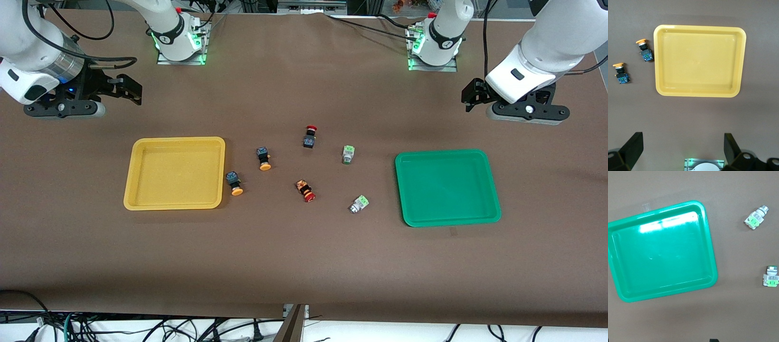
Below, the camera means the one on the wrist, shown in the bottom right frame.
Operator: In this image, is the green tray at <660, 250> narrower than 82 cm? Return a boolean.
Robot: true
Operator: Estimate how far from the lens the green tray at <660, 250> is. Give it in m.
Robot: Its depth is about 0.560 m.
